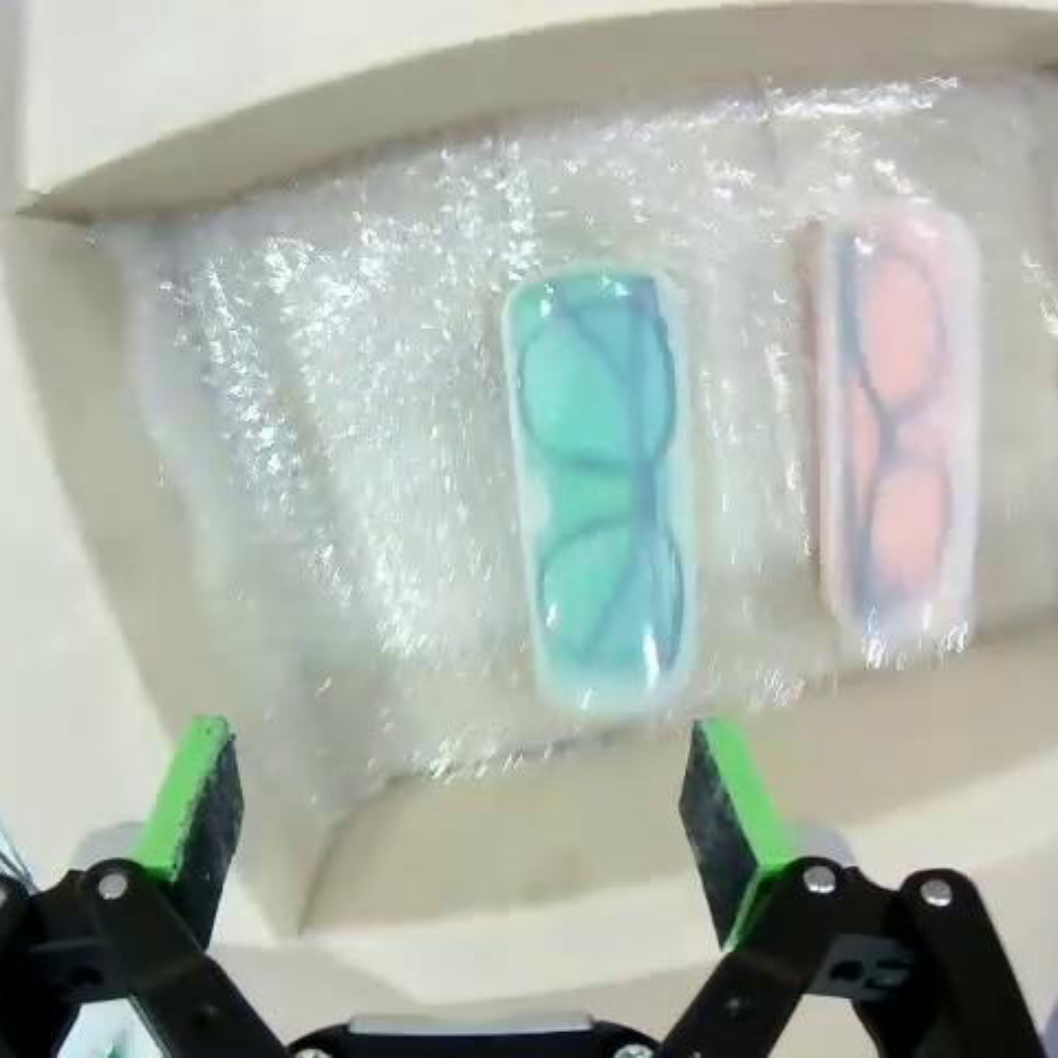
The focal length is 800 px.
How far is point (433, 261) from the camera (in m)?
0.261
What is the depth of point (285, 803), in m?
0.268
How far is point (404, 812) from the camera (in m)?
0.306
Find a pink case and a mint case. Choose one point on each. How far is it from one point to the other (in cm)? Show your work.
Pink case: pixel (898, 463), depth ≈ 25.6 cm
Mint case: pixel (600, 488), depth ≈ 25.8 cm
Difference in the image plane ≈ 11.0 cm
Depth difference = 25.8 - 25.6 = 0.2 cm
Total distance = sqrt(difference in the image plane^2 + depth difference^2) = sqrt(11.0^2 + 0.2^2) = 11.0 cm
